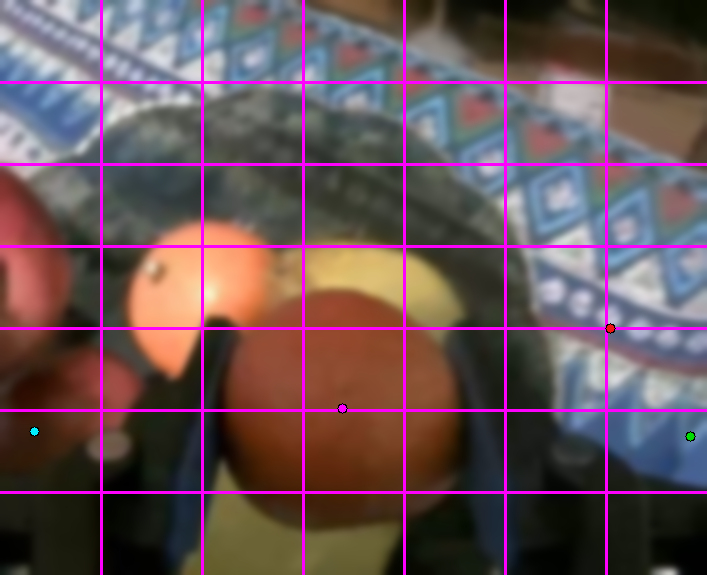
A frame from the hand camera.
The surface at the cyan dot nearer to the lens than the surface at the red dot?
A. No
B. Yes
B.
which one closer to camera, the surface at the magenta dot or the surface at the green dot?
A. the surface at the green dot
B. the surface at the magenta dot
B.
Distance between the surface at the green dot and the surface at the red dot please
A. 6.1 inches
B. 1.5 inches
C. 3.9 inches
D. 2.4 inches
D.
